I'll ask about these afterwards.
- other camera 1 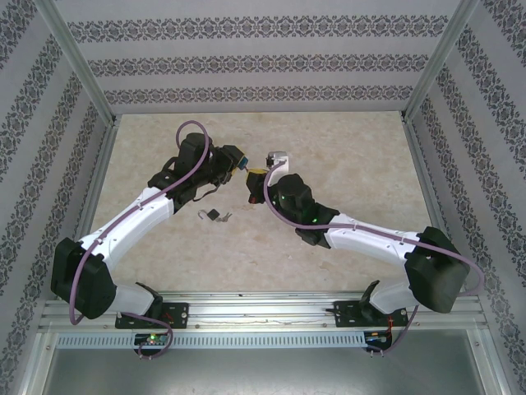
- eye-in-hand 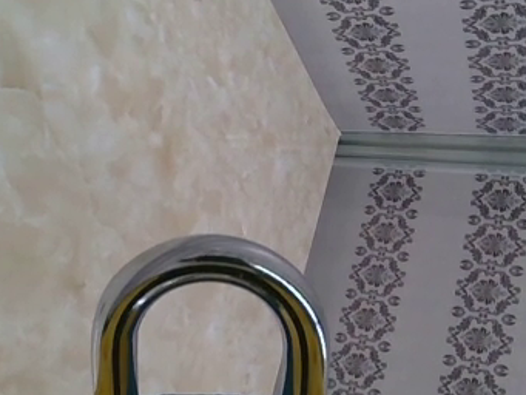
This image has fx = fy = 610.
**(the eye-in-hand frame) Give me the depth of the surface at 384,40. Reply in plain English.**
Close to 26.8 inches.

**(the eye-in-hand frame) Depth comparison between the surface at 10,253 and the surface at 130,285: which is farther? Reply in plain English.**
The surface at 10,253 is deeper.

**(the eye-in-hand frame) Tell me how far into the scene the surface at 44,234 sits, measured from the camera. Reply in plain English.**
Its depth is about 14.4 inches.

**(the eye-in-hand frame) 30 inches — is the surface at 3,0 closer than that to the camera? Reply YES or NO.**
YES.

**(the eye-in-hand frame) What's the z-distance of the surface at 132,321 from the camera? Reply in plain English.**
Looks like 3.2 inches.

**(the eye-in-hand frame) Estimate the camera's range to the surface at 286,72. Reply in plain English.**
About 26.1 inches from the camera.

